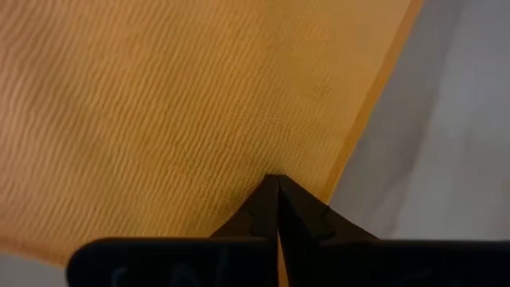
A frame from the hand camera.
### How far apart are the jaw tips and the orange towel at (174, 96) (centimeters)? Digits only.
5.7

